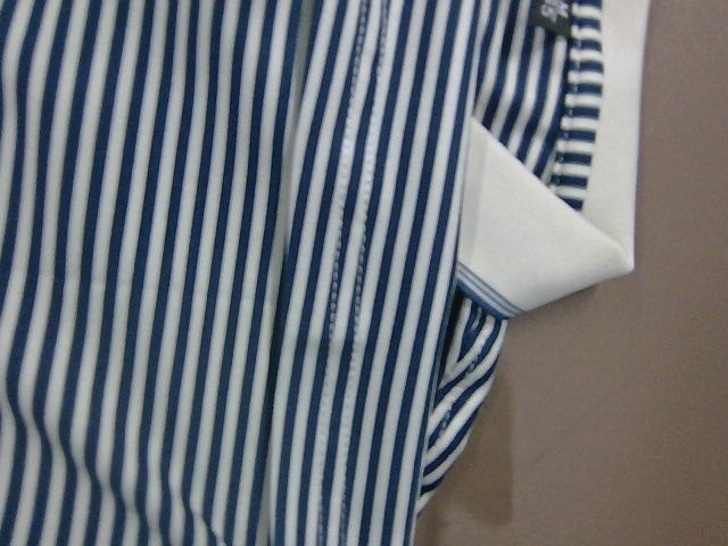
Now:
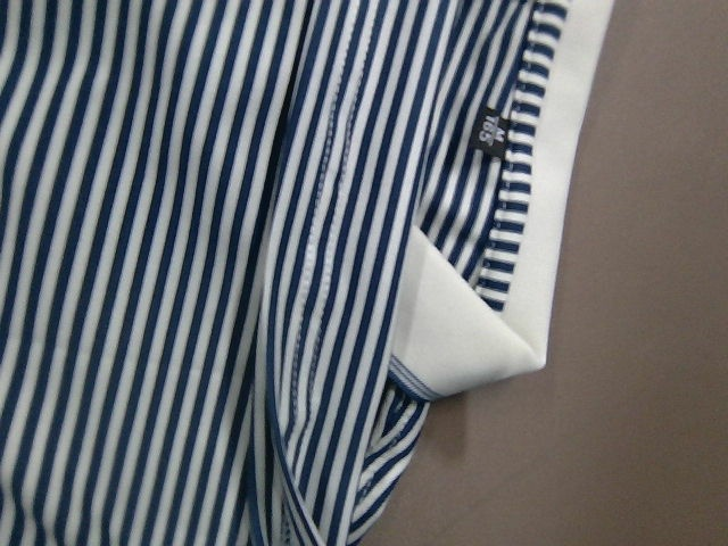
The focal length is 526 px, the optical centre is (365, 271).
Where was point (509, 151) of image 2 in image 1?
[574, 27]
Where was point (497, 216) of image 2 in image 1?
[568, 102]
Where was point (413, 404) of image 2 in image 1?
[490, 322]
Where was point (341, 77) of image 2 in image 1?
out of view
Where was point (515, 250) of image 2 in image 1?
[592, 139]
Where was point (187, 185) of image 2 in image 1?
[219, 92]
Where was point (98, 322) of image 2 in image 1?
[138, 251]
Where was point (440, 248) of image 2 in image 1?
[506, 144]
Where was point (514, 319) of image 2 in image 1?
[596, 218]
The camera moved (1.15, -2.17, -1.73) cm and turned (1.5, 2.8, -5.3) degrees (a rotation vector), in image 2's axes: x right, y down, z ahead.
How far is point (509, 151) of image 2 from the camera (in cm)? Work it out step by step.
Match in image 1: (574, 27)
Lens distortion: small
With the camera's turn undone = (574, 27) rotated by (-1.5, -2.8, 5.3) degrees = (563, 66)
Parallax in y = 66 − 151 = -85 px
Pixels from centre = 66 − 271 = -205 px
Depth = (focal length × move down − pixels from centre × move ahead) ÷ parallax = (526 × (-2.17) − (-205) × (-1.73)) ÷ (-85) = (-1141.42 − 354.65) ÷ (-85) = -1496.07 ÷ (-85) = 17.6 cm
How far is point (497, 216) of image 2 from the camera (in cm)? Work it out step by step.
Match in image 1: (568, 102)
Lens distortion: small
With the camera's turn undone = (568, 102) rotated by (-1.5, -2.8, 5.3) degrees = (551, 138)
Parallax in y = 138 − 216 = -78 px
Pixels from centre = 138 − 271 = -133 px
Depth = (focal length × move down − pixels from centre × move ahead) ÷ parallax = (526 × (-2.17) − (-133) × (-1.73)) ÷ (-78) = (-1141.42 − 230.09) ÷ (-78) = -1371.51 ÷ (-78) = 17.6 cm
